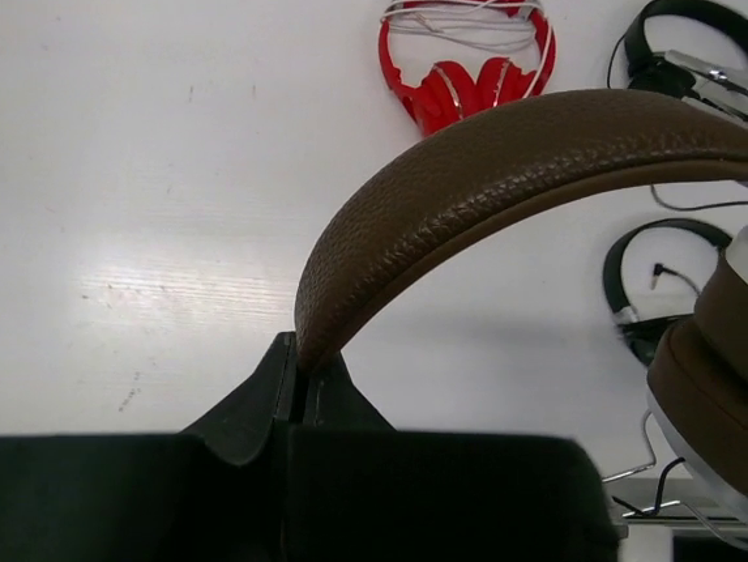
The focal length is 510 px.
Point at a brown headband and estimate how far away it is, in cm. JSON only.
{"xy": [529, 156], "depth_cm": 9.2}
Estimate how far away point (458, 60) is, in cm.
54.1
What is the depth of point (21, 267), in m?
0.494
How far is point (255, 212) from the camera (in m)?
0.515
